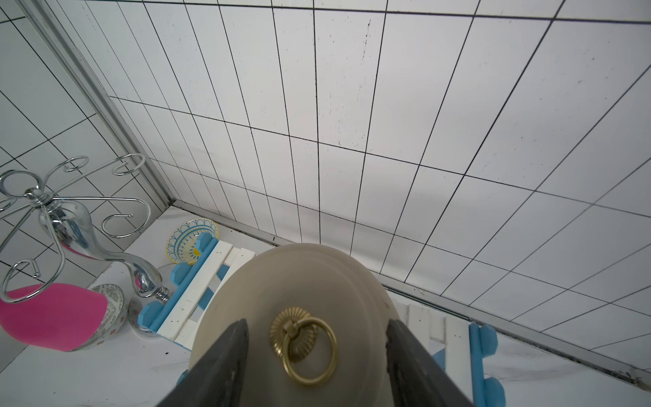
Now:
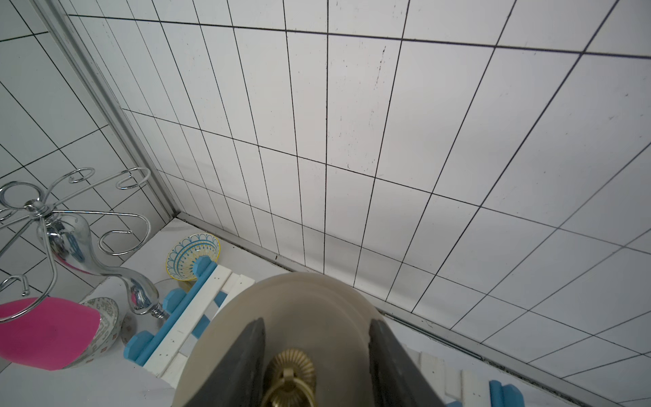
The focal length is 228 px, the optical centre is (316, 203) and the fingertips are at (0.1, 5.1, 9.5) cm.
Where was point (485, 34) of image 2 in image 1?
[464, 5]
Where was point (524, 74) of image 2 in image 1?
[501, 43]
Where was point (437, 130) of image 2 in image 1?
[421, 102]
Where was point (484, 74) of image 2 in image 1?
[464, 44]
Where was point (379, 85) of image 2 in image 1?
[366, 59]
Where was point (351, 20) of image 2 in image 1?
out of view
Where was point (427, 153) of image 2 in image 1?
[413, 126]
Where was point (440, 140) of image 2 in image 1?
[424, 112]
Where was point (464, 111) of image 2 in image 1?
[446, 82]
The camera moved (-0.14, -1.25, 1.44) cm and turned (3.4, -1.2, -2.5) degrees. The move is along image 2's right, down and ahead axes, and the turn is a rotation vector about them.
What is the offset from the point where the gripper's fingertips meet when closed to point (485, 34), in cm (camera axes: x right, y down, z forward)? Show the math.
In image 1: (464, 5)
Lens distortion: small
Without the rotation = (464, 5) rotated by (-3.4, 1.2, 2.5) degrees = (472, 31)
Parallax in x = 472 - 485 = -13 px
Pixels from centre = 472 - 316 = 156 px
Depth = (focal length * move right - pixels from centre * move ahead) / parallax = (228 * (-0.14) - 156 * 1.44) / (-13) = (-31.92 - 224.64) / (-13) = -256.56 / (-13) = 19.7 cm
Right of the camera ~ 14.6 cm
Down from the camera ~ -13.6 cm
From the fingertips = (right, down, depth) - fingertips = (14.6, -13.6, 19.7) - (0.1, 5.1, 9.5) = (14.5, -18.7, 10.2) cm
Between the fingers? no
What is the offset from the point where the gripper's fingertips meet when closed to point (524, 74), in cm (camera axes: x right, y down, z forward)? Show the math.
In image 1: (501, 43)
Lens distortion: small
Without the rotation = (501, 43) rotated by (-3.4, 1.2, 2.5) degrees = (508, 68)
Parallax in x = 508 - 524 = -16 px
Pixels from centre = 508 - 316 = 192 px
Depth = (focal length * move right - pixels from centre * move ahead) / parallax = (228 * (-0.14) - 192 * 1.44) / (-16) = (-31.92 - 276.48) / (-16) = -308.4 / (-16) = 19.3 cm
Right of the camera ~ 17.7 cm
Down from the camera ~ -10.3 cm
From the fingertips = (right, down, depth) - fingertips = (17.7, -10.3, 19.3) - (0.1, 5.1, 9.5) = (17.6, -15.4, 9.8) cm
Between the fingers? no
